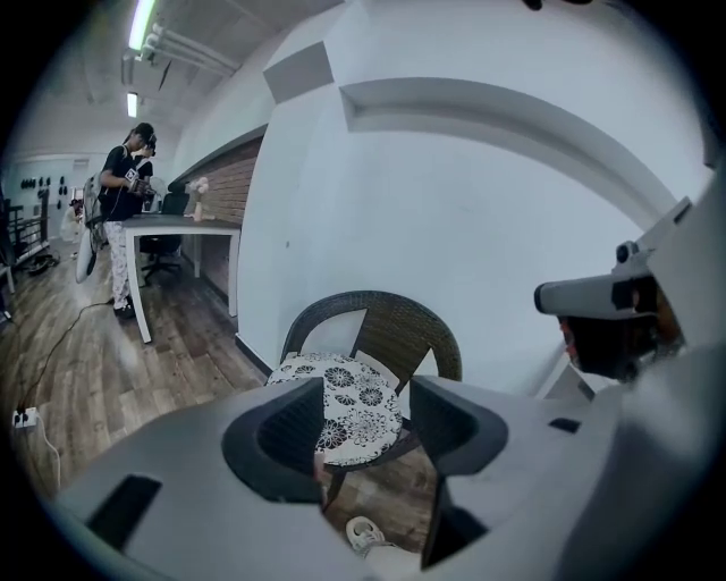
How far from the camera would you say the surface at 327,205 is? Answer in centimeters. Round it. The camera is 72 centimeters from the surface at 327,205.
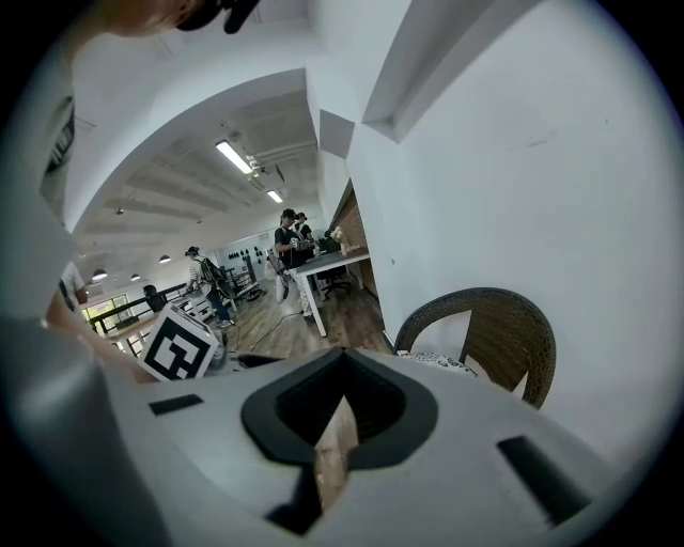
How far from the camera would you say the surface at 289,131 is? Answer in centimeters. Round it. The camera is 233 centimeters from the surface at 289,131.
